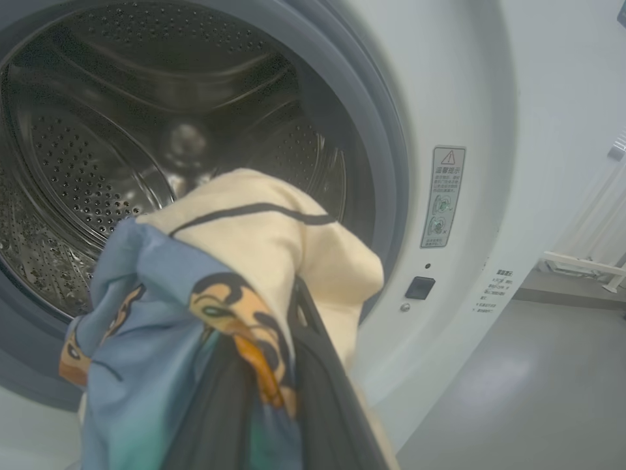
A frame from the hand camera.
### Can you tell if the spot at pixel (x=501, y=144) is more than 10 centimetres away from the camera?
yes

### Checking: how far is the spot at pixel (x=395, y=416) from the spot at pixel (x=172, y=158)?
about 44.2 centimetres

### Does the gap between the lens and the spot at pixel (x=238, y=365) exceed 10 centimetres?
no

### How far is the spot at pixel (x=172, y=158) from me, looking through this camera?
about 46.3 centimetres

